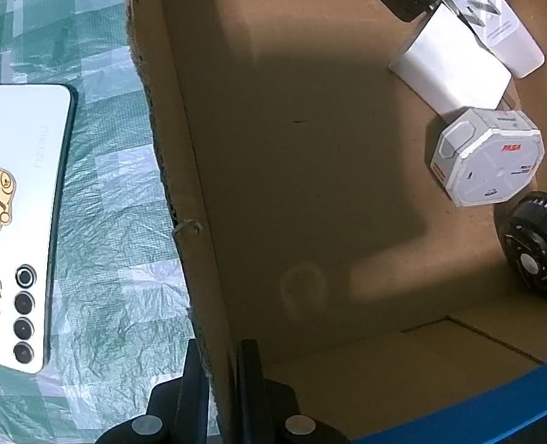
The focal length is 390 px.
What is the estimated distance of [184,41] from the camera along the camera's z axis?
18.7cm

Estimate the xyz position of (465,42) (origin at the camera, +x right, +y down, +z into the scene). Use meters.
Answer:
(0.109, -0.099, 0.178)

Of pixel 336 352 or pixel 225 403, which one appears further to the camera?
pixel 336 352

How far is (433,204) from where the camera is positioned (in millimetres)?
208

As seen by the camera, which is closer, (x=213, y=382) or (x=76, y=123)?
(x=213, y=382)

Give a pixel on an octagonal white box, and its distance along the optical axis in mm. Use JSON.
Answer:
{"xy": [487, 157], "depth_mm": 169}

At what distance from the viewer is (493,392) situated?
0.115 meters

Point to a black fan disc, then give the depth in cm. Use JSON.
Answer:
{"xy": [543, 244], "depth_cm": 17.0}

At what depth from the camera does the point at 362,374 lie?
0.525 feet

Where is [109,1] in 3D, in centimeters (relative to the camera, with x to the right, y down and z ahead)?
(-8.9, -13.1, 18.2)

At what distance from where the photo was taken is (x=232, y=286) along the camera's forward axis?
0.192 meters

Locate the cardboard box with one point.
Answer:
(171, 153)

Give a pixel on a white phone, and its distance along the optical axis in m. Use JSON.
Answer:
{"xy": [3, 223], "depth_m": 0.171}

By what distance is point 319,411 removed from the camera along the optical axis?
135 mm

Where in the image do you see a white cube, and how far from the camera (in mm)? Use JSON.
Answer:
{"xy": [449, 66], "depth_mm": 178}

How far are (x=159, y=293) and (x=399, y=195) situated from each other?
13.9 centimetres

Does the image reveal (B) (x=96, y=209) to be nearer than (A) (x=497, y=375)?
No

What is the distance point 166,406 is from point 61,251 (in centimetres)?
13.3

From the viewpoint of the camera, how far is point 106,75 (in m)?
0.183

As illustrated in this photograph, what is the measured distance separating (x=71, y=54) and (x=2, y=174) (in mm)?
78

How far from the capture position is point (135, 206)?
187 mm

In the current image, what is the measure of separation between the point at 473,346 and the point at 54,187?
0.224 meters

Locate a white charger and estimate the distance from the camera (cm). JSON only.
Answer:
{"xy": [496, 22], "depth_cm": 16.6}
